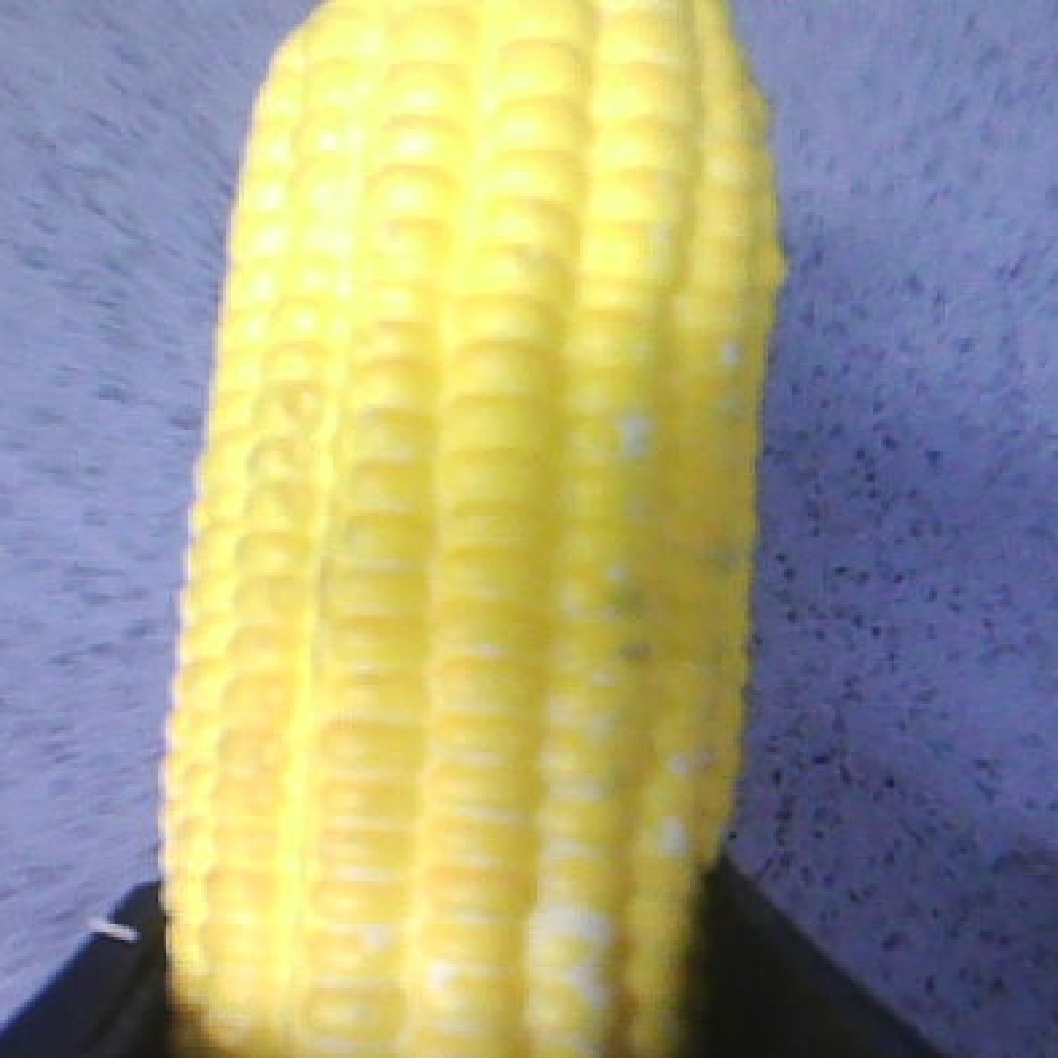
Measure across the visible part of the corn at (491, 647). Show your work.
Actual span ≈ 4.2 cm
Endpoints: (185, 621), (744, 669)
Span in pixels = sqrt((744 - 185)^2 + (669 - 621)^2) = 561 px
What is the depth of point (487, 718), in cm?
8.7
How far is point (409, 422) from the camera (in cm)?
9.0
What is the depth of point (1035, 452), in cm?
21.5
